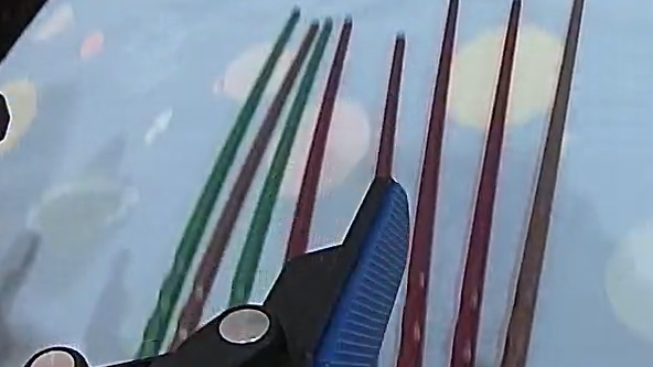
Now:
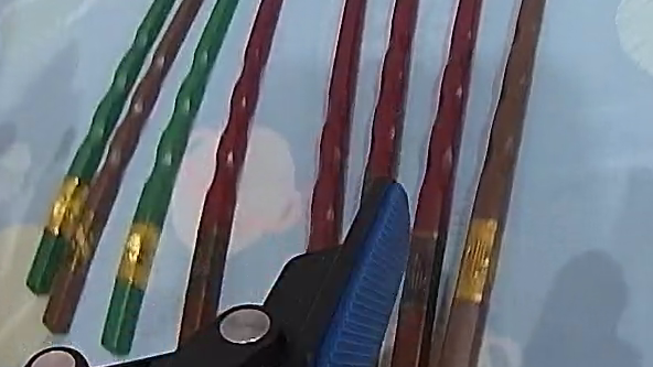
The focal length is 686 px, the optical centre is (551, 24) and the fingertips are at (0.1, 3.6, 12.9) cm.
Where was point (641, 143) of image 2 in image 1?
out of view
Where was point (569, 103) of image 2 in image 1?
[564, 359]
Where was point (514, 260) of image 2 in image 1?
out of view
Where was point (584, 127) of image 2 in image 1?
out of view
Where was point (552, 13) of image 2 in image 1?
[549, 269]
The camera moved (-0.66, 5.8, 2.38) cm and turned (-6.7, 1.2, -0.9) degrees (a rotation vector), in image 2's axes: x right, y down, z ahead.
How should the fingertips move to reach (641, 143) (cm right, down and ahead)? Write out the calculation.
In image 1: out of view, so can't triangulate
Estimated depth ~ 16.6 cm
Right of the camera = (x - centre x) * depth / focal length = (641 - 551) * 16.6 / 686 = 2.2 cm
Down from the camera = (y - centre y) * depth / focal length = (143 - 24) * 16.6 / 686 = 2.9 cm
From the fingertips = (right, down, depth) - fingertips = (2.2, 2.9, 16.6) - (0.1, 3.6, 12.9) = (2.1, -0.7, 3.7) cm
Between the fingers? no
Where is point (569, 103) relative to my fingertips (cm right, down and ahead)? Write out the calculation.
In image 1: (564, 359)
Lens distortion: too large to triangulate
Estimated depth ~ 17.6 cm
Right of the camera = (x - centre x) * depth / focal length = (569 - 551) * 17.6 / 686 = 0.5 cm
Down from the camera = (y - centre y) * depth / focal length = (103 - 24) * 17.6 / 686 = 2.0 cm
From the fingertips = (right, down, depth) - fingertips = (0.5, 2.0, 17.6) - (0.1, 3.6, 12.9) = (0.4, -1.6, 4.7) cm
Between the fingers? no
